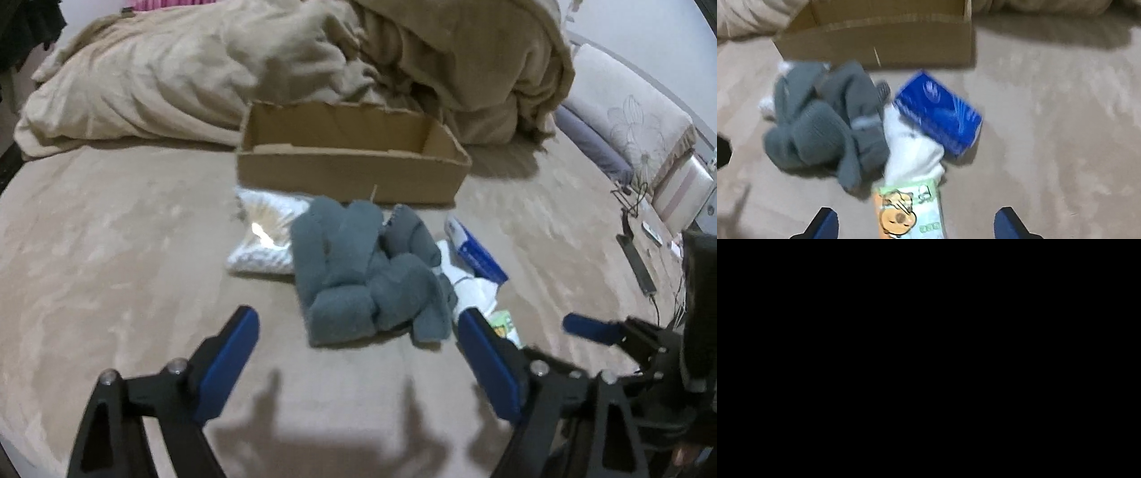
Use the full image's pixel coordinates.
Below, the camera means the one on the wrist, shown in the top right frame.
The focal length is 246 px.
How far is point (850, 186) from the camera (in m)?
0.19
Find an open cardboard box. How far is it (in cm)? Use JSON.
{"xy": [880, 38], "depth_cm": 25.7}
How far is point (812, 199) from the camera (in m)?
0.21
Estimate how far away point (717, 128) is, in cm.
28.8
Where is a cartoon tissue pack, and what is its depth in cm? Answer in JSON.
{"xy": [912, 226], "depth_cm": 16.1}
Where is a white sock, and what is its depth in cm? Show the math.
Pixel: (912, 154)
Edge pixels: (888, 144), (943, 147)
Size in the image = √((943 - 888)² + (147 - 144)²) = 55 px
True size ≈ 4.7 cm
Depth = focal length × true size / size in the image = 246 × 4.7 / 55 = 21.0 cm
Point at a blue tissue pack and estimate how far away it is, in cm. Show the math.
Pixel: (940, 114)
Edge pixels: (905, 83), (974, 143)
Size in the image = √((974 - 905)² + (143 - 83)²) = 91 px
True size ≈ 7.5 cm
Depth = focal length × true size / size in the image = 246 × 7.5 / 91 = 20.3 cm
